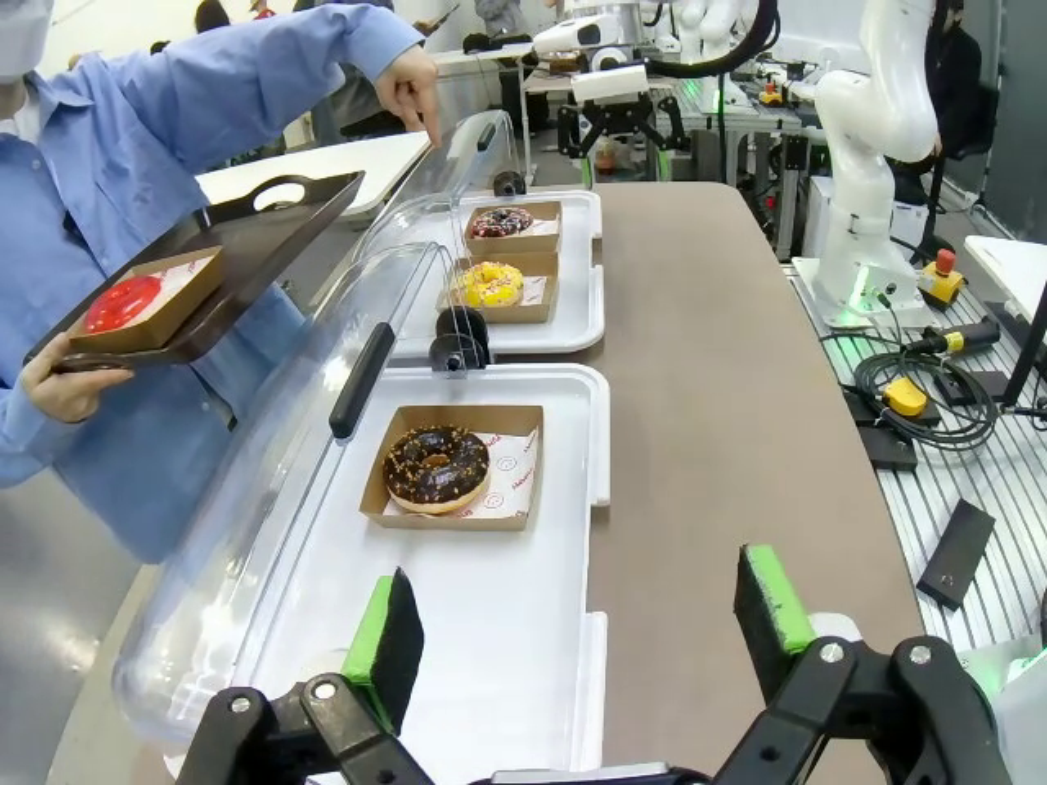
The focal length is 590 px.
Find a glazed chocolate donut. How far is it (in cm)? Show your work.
Location: (434, 470)
Endpoints: (383, 471), (488, 471)
Size in the image = 488 - 383 = 105 px
True size ≈ 9.0 cm
Depth = focal length × true size / size in the image = 590 × 9.0 / 105 = 50.6 cm
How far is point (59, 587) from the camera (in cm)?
143.3
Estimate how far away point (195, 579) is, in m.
0.290
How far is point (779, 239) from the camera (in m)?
2.443
